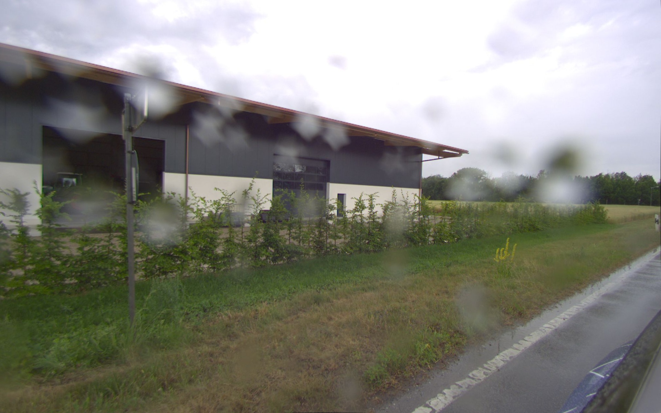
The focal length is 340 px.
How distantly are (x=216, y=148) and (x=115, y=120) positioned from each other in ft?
20.3

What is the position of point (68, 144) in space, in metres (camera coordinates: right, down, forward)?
(-27.14, -5.88, 35.97)

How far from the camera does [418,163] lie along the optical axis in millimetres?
39541

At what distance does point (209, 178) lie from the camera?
77.5ft

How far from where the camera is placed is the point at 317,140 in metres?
29.7

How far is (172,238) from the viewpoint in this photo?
6493 millimetres

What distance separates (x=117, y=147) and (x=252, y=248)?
1525 inches

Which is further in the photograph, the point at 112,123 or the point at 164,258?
the point at 112,123

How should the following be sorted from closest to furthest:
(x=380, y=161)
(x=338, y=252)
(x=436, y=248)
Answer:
(x=338, y=252) < (x=436, y=248) < (x=380, y=161)

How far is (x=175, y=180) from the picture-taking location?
22.2 metres

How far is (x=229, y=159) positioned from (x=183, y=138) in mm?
3377

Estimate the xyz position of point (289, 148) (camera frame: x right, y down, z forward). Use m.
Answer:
(-3.02, -4.20, 27.82)

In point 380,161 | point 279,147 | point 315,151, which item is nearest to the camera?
point 279,147

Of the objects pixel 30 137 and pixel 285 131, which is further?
pixel 285 131

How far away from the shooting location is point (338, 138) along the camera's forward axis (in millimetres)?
31340

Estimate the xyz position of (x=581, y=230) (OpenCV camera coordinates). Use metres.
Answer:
(16.17, 1.70, 21.62)

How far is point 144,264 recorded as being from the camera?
6.31 m

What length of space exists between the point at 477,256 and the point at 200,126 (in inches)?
758

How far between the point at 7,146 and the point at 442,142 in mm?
31862

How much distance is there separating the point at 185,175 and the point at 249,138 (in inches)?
214

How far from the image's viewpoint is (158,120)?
21.4 m

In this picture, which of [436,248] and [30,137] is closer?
[436,248]

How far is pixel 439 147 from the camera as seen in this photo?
38.0m
